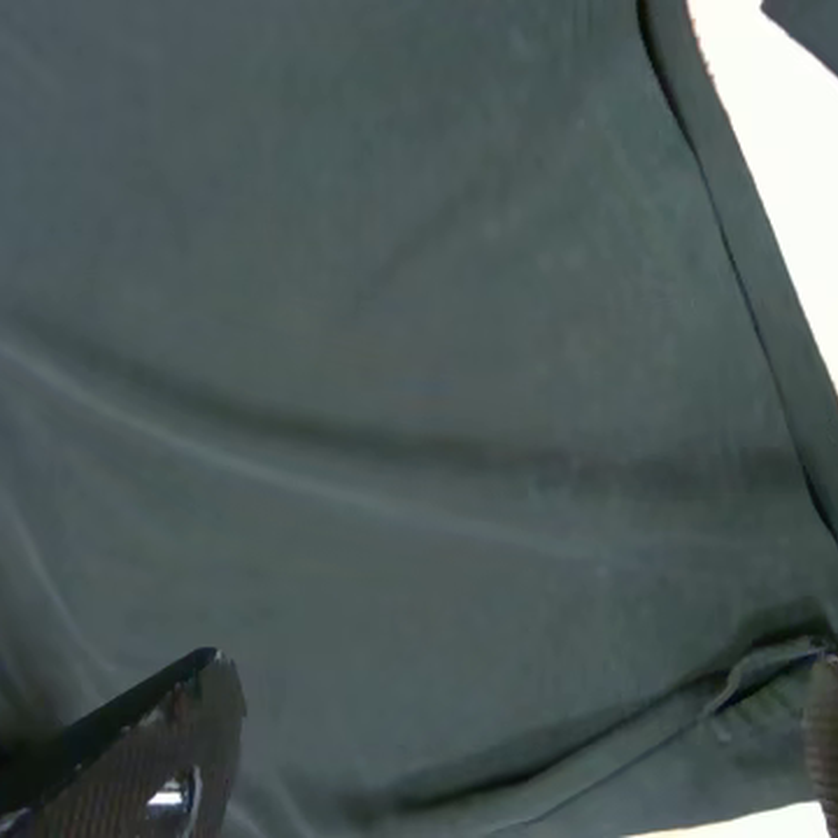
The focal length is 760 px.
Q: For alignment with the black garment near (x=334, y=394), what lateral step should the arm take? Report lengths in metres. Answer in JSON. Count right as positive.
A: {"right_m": -0.071}
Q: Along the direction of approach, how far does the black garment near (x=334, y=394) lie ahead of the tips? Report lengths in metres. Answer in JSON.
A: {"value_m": 0.186}
